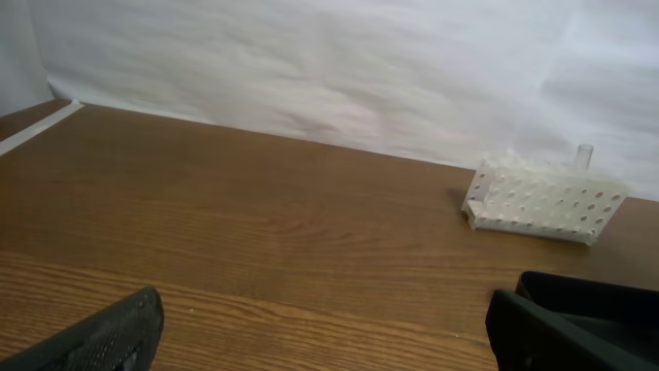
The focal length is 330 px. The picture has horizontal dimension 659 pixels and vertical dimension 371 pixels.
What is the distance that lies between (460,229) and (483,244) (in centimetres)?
3.5

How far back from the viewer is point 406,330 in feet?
0.992

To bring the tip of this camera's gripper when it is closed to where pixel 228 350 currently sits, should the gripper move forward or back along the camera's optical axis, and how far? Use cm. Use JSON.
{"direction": "forward", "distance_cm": 16.6}

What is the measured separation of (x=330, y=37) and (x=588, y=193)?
0.436m

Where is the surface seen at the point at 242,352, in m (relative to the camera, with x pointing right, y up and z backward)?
(-0.063, -0.131, -0.262)

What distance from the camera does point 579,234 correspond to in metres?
0.463

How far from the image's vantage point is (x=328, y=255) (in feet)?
1.232

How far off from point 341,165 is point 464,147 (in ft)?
0.784

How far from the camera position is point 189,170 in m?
0.490

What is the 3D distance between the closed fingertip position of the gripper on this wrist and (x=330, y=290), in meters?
0.245

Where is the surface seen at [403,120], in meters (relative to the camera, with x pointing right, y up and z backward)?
(0.146, 0.120, -0.604)

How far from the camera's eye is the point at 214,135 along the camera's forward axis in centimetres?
60.6

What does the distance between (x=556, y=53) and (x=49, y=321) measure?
0.721m

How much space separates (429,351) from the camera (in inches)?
11.28

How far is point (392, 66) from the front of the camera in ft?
1.836

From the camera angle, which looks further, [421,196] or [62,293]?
[421,196]

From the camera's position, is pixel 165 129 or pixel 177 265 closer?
pixel 177 265

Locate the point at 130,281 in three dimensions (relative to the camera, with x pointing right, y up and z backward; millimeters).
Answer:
(-177, -88, -306)

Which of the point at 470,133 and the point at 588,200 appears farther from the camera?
the point at 470,133

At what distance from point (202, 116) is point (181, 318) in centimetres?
45.3

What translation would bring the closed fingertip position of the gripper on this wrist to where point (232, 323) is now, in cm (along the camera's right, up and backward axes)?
(-7.7, -8.1, -18.8)

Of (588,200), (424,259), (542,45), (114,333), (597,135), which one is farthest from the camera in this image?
(597,135)

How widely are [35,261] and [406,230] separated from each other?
1.310ft

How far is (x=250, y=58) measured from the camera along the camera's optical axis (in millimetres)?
578

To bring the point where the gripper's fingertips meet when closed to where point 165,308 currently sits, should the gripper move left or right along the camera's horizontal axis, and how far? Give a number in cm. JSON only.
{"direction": "left", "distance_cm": 13.6}

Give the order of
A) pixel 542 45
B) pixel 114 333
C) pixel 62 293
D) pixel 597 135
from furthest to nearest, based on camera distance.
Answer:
pixel 597 135
pixel 542 45
pixel 62 293
pixel 114 333

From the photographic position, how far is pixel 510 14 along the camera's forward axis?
50.8 centimetres
